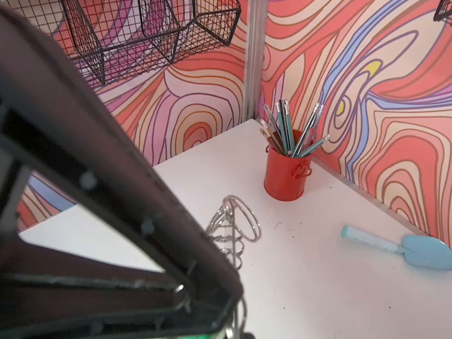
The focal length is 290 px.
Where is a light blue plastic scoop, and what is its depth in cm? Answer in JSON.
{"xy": [425, 250], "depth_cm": 53.6}
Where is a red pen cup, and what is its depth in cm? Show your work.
Location: (289, 171)
Edge pixels: (265, 170), (305, 180)
Size in pixels = √((305 - 265)² + (180 - 170)²) = 41 px
Real size ≈ 8.5 cm
Distance from the camera = focal length × real size / size in pixels = 290 × 8.5 / 41 = 60.1 cm
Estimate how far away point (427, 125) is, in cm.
52.5
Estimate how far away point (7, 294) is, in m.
0.065
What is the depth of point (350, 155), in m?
0.677
